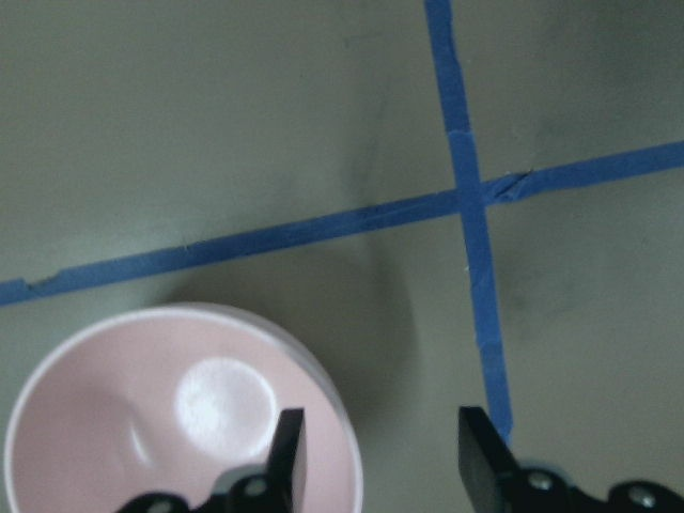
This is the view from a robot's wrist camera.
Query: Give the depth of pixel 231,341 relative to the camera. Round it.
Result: 0.21m or so.
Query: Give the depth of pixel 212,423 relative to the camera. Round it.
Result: 0.22m or so.
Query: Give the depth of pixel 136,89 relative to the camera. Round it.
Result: 0.20m or so.
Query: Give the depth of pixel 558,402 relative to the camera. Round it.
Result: 0.22m or so.
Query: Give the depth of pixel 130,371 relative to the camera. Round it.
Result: 0.20m or so.
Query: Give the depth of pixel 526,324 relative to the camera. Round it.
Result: 0.21m or so.
